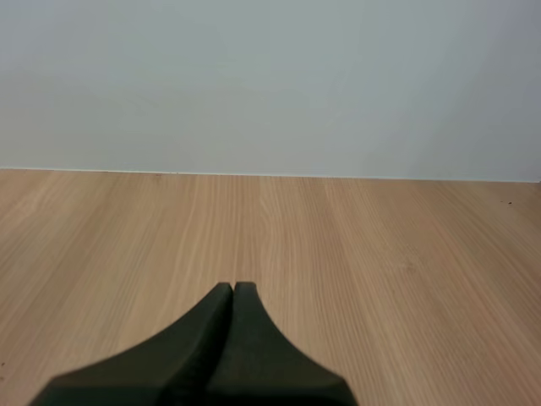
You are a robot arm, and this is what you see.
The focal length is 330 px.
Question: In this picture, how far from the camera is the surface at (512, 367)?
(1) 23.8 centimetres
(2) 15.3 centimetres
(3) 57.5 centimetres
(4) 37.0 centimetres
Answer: 1

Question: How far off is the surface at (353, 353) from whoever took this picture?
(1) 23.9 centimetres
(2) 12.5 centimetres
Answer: 1

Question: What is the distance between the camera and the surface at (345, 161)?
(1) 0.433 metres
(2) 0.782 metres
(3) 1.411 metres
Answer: 1

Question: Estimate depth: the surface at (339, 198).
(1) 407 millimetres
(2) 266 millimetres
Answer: 1

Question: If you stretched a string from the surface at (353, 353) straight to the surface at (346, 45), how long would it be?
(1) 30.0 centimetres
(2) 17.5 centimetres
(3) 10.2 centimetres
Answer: 1

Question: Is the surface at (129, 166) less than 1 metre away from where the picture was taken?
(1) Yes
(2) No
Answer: 1

